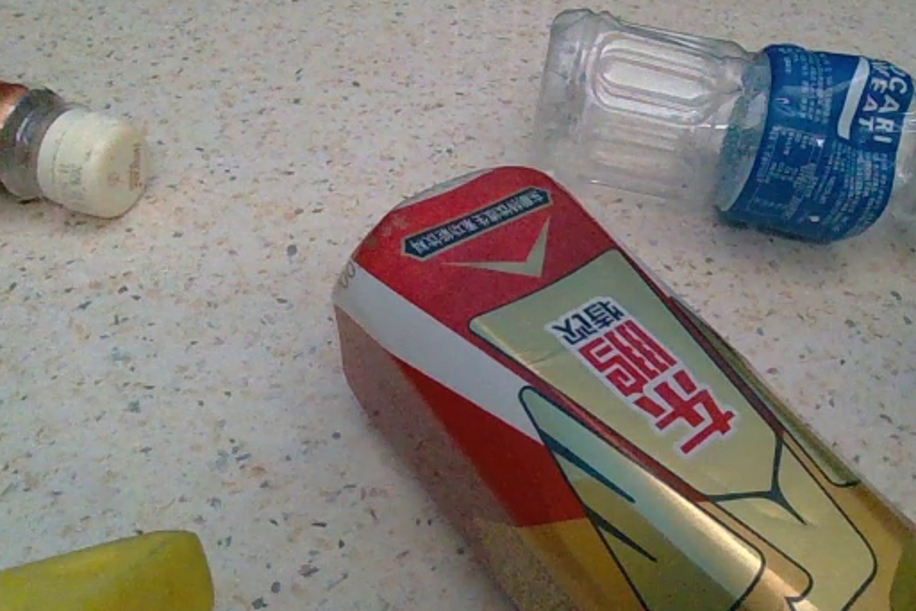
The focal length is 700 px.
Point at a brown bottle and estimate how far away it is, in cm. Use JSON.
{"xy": [36, 147], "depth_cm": 20.8}
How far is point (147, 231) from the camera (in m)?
0.23
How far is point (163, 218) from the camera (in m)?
0.23
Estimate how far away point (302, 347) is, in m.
0.20
